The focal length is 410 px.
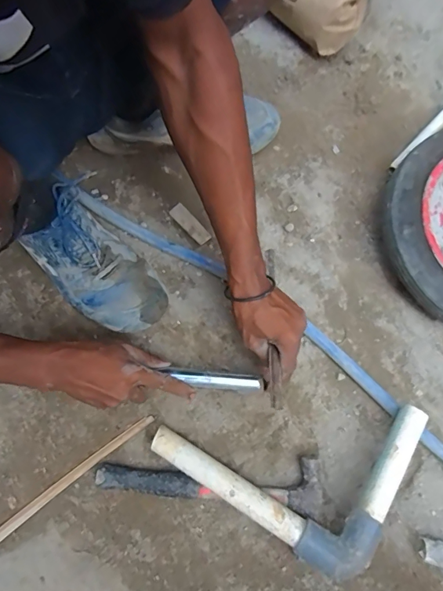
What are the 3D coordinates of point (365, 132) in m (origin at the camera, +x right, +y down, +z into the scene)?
(0.229, -0.261, 0.649)

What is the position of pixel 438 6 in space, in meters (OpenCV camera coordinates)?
(0.372, -0.495, 0.696)

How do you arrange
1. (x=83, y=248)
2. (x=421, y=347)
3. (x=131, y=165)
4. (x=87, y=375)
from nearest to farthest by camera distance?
(x=87, y=375)
(x=83, y=248)
(x=421, y=347)
(x=131, y=165)

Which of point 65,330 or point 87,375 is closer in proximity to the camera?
point 87,375

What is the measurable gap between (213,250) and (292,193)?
0.497ft

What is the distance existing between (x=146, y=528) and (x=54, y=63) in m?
0.541

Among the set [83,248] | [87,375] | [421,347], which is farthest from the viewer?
[421,347]

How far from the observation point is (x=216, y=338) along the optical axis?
56.9cm

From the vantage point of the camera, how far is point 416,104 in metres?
0.664

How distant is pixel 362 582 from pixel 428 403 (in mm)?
235

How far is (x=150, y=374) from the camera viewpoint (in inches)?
18.90

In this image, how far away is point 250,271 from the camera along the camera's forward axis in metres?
0.446

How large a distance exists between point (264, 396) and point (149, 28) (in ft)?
1.407

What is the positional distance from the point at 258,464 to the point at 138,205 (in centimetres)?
40.3

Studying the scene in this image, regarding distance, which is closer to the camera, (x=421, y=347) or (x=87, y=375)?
(x=87, y=375)

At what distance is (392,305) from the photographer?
580 millimetres

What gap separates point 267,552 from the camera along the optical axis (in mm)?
502

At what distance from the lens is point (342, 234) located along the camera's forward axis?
605mm

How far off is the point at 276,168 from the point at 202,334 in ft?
0.928

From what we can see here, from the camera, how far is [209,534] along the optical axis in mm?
507

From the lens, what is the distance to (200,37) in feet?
1.044

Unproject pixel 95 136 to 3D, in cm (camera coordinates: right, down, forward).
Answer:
(-18.8, -23.7, 60.5)

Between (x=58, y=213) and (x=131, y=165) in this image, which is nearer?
(x=58, y=213)
